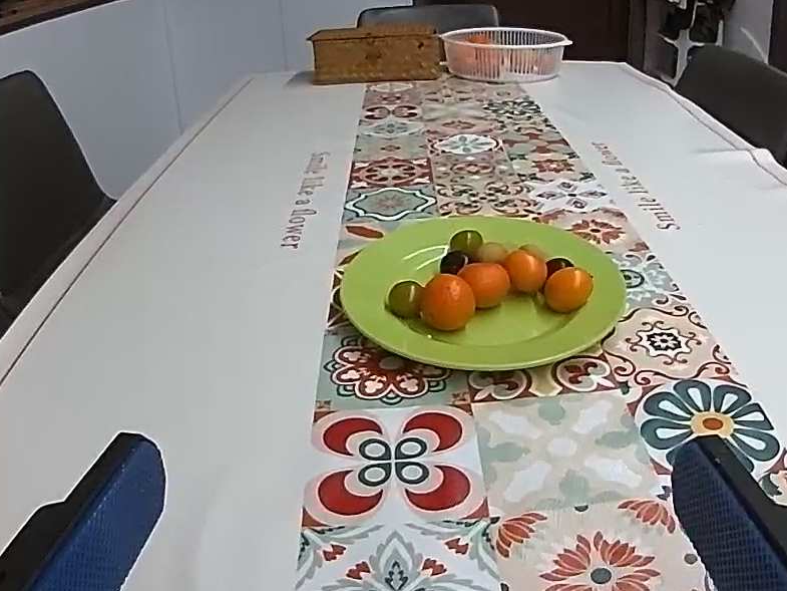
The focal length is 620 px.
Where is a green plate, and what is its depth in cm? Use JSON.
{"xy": [483, 330], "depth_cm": 44.7}
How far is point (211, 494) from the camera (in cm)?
32.2
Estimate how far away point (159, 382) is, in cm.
41.0
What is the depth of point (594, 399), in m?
0.381
